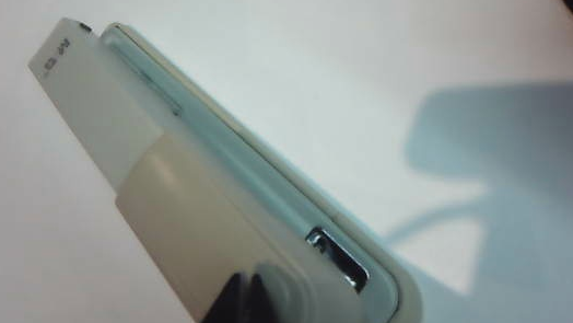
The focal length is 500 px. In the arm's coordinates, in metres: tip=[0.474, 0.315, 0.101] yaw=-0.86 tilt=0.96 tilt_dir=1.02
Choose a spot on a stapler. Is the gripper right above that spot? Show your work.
Stapler: pixel (233, 211)
Where the gripper would land: (271, 282)
Offset right in the image ≈ -0.011 m
Offset up in the image ≈ 0.015 m
Image right, in the arm's axes = (cos(yaw), sin(yaw)) = (cos(-0.86), sin(-0.86)) = (0.652, -0.758)
Image up, in the arm's axes = (-sin(yaw), cos(yaw)) = (0.758, 0.652)
Move = offset right · image right + offset up · image up = -0.011 · (0.652, -0.758) + 0.015 · (0.758, 0.652) = (0.004, 0.018) m
Target = tip + move = (0.474, 0.315) + (0.004, 0.018) = (0.478, 0.333) m
Distance to move = √(0.004² + 0.018²) = 0.018 m
Lined up (within 0.02 m)? 0.018 < 0.02, so yes
